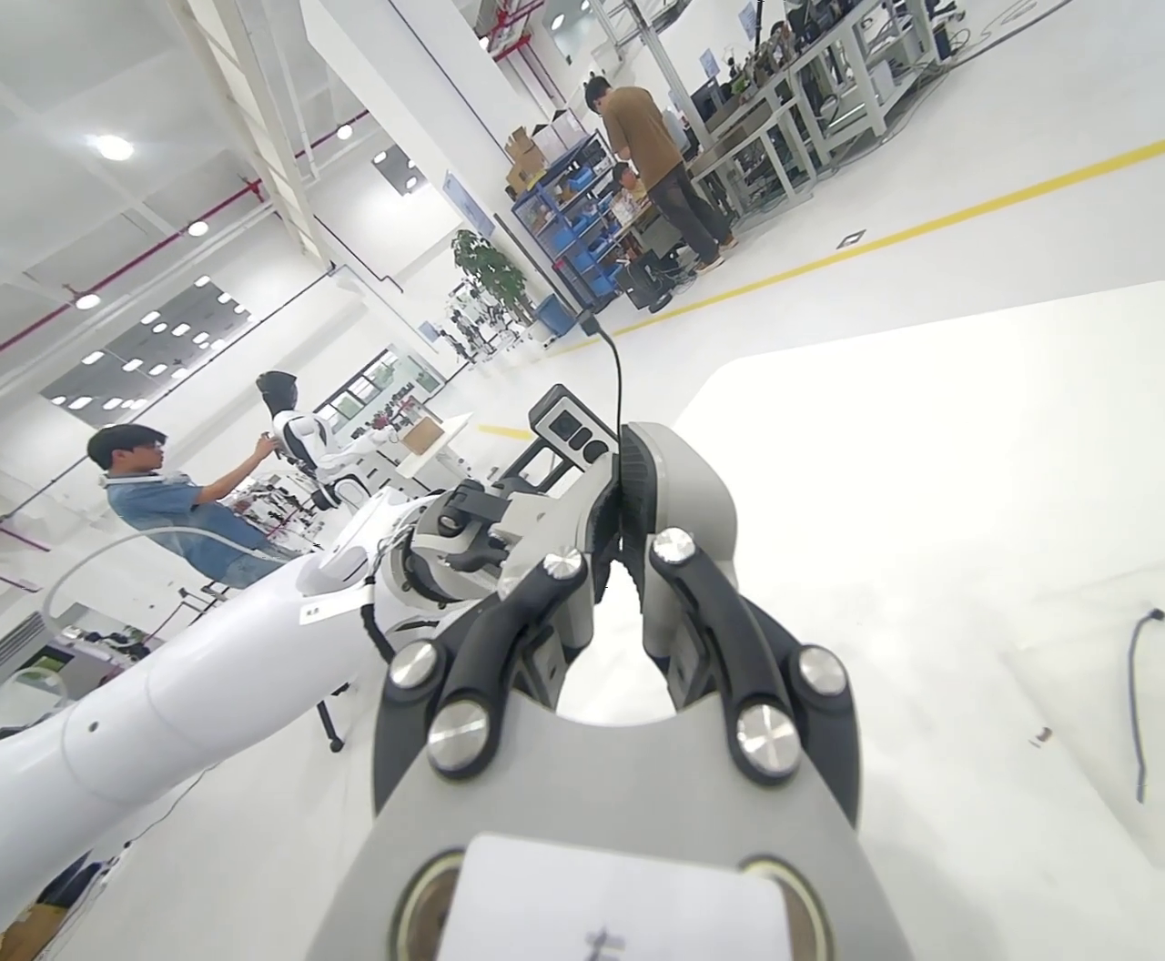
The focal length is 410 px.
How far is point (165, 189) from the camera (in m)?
4.507
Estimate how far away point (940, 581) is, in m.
0.278
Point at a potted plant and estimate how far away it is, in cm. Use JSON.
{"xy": [487, 268], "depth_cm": 495.4}
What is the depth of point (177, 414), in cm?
503.7
